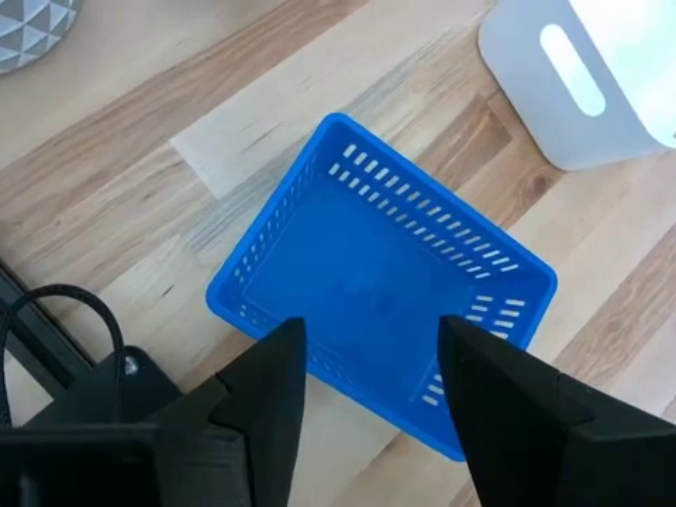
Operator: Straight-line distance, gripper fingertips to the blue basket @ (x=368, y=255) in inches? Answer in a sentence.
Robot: That's about 7 inches.
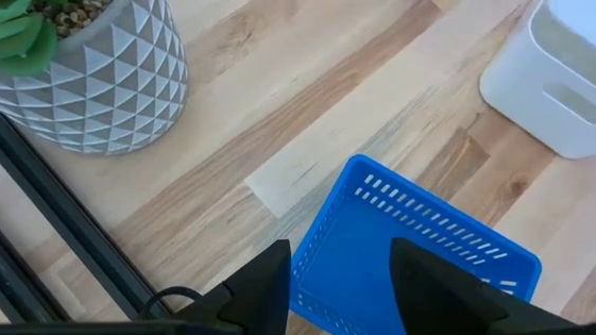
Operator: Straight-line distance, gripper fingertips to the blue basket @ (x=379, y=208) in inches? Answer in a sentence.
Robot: That's about 7 inches.
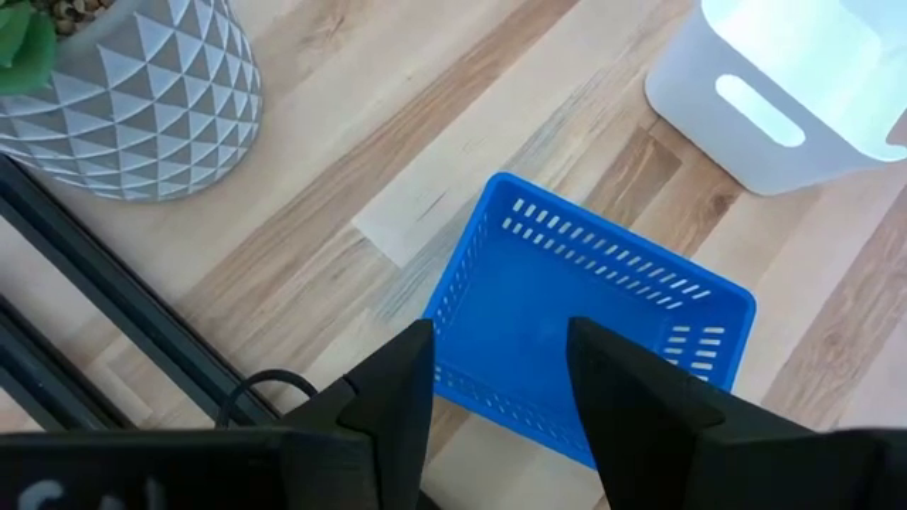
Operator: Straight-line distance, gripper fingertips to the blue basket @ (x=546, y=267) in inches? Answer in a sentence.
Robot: That's about 7 inches.
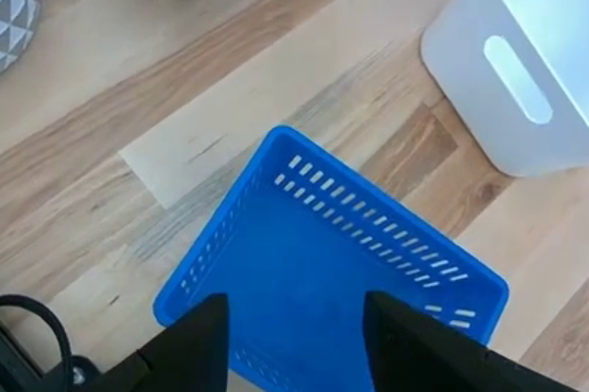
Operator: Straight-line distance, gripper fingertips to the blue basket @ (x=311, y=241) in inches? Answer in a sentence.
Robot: That's about 7 inches.
